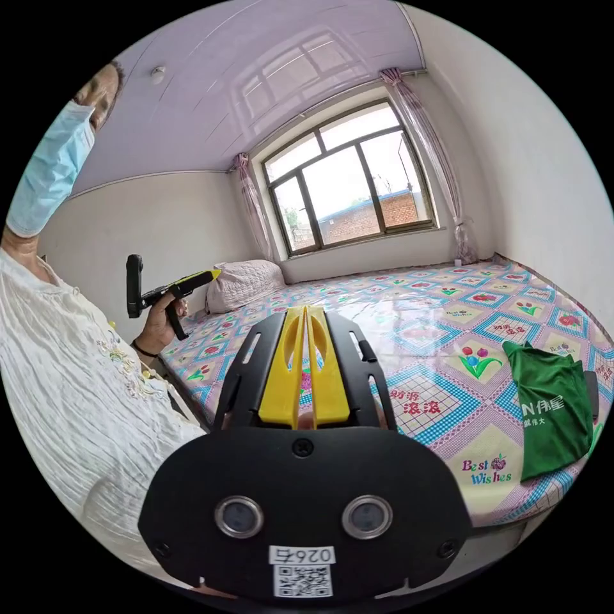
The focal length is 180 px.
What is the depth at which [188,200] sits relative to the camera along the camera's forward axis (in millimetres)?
2228

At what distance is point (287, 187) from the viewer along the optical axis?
256.0cm

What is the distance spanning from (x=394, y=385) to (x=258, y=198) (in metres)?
3.217

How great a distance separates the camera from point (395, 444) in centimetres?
4.3

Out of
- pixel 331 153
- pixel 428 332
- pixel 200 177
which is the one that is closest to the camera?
pixel 428 332

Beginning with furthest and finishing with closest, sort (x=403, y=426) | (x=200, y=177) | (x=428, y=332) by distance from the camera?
(x=200, y=177) > (x=428, y=332) > (x=403, y=426)

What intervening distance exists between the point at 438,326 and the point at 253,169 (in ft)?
11.231

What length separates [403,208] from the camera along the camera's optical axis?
188.3 centimetres

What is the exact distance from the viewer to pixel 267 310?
5.748ft

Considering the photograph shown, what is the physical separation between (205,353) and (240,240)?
2.436 metres

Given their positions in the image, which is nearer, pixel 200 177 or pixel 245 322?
pixel 245 322

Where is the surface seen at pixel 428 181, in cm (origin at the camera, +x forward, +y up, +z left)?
(144.2, 146.6, -136.7)

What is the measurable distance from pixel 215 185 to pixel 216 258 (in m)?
1.472

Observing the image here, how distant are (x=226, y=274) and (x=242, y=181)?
5.656 feet

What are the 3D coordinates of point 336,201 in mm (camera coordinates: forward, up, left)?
(2277, 1553, -401)

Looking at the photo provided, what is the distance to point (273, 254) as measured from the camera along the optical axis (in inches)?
112.96

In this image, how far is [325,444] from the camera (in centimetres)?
4.6

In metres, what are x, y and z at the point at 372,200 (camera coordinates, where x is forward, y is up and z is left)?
(2.003, 1.437, -0.845)

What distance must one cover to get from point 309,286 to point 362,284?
2.573 ft

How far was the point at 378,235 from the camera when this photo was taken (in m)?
2.127

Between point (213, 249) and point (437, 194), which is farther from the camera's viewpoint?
point (213, 249)

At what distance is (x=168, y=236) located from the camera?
79.12 inches

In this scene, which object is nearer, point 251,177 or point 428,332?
point 428,332
